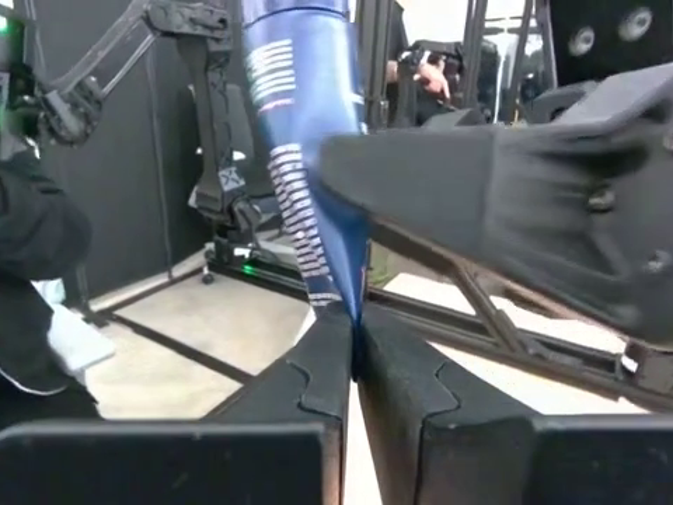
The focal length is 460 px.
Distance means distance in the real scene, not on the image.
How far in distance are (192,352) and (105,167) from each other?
1025 mm

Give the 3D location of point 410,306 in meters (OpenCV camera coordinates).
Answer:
(0.105, 0.078, 0.664)

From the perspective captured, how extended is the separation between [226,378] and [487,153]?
1.891m

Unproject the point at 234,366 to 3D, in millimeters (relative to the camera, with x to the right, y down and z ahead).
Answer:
(-432, 482, 1915)

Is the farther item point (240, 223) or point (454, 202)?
point (240, 223)

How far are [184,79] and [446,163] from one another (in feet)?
8.811

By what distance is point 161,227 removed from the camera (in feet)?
8.524

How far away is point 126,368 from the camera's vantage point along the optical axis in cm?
185.7

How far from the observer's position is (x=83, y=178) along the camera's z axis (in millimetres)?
2123

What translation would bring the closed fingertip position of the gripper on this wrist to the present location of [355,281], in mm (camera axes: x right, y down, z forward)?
(-2, -11, -7)

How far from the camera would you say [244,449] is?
3.3 centimetres

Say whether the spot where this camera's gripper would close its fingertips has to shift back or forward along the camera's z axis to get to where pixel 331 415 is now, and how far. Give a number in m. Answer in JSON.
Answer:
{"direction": "back", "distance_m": 0.052}

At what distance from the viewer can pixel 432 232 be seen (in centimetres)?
9.3

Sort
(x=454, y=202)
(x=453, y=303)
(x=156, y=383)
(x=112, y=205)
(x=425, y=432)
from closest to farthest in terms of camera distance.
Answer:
(x=425, y=432), (x=454, y=202), (x=453, y=303), (x=156, y=383), (x=112, y=205)

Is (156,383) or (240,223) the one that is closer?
(240,223)

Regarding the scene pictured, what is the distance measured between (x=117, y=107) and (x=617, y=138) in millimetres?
2465

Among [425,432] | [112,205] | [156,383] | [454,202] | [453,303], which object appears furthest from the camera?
[112,205]

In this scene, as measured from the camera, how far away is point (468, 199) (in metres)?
0.092

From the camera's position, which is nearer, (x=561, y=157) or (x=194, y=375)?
(x=561, y=157)

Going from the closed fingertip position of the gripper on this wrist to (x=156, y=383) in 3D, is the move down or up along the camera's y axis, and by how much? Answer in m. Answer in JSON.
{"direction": "down", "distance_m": 0.502}

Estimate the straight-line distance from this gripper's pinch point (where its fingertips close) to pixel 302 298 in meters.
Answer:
0.602

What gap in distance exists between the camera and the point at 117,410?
63.95 inches

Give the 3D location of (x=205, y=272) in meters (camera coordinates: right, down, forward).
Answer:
(-0.803, 0.124, 2.758)

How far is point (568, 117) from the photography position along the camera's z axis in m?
0.100

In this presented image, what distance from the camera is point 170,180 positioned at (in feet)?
8.394

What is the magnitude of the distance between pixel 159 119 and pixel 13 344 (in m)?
2.028

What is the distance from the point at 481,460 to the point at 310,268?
65mm
